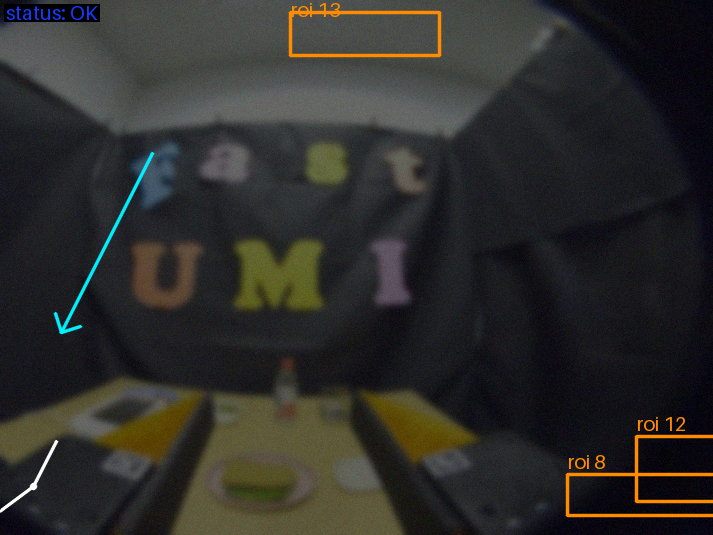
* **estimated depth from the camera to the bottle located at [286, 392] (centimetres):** 66.5
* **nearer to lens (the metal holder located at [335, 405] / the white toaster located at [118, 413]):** white toaster
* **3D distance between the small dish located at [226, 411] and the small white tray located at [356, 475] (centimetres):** 46.3
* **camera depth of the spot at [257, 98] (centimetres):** 133.9
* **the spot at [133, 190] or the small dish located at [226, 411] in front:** small dish located at [226, 411]
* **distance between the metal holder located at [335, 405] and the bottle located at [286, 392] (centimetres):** 15.7
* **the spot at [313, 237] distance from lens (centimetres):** 116.4
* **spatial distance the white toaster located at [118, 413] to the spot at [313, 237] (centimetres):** 100.6
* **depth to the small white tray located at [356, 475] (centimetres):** 43.1
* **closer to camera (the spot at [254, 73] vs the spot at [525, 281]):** spot at [525, 281]
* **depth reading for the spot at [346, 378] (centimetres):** 109.4
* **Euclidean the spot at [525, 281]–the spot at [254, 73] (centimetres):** 207.9
